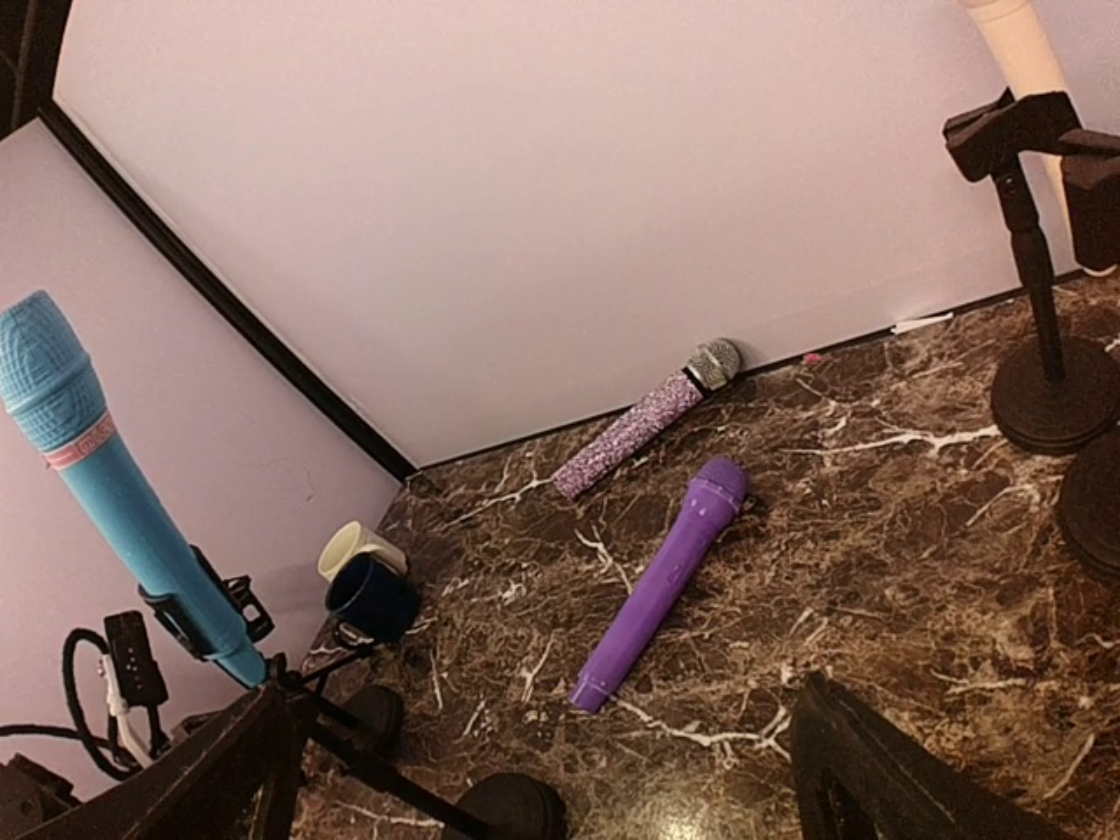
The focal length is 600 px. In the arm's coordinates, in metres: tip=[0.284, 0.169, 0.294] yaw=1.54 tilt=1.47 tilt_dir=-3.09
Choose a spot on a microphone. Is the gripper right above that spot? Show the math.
Microphone: at (721, 485)
Where the gripper would land: below the picture
Error right in the picture ≈ -0.008 m
Error up in the picture ≈ 0.312 m
Picture right, in the arm's axes = (cos(yaw), sin(yaw)) = (cos(1.54), sin(1.54)) = (0.031, 1.000)
Picture up, in the arm's axes = (-sin(yaw), cos(yaw)) = (-1.000, 0.031)
Move = error right × picture right + error up × picture up = -0.008 × (0.031, 1.000) + 0.312 × (-1.000, 0.031) = (-0.312, 0.002) m
Target = tip + move = (0.284, 0.169) + (-0.312, 0.002) = (-0.028, 0.171) m
Length of the move = √((-0.312)² + 0.002²) = 0.312 m
Lined up (within 0.02 m)? 0.312 ≥ 0.02, so no
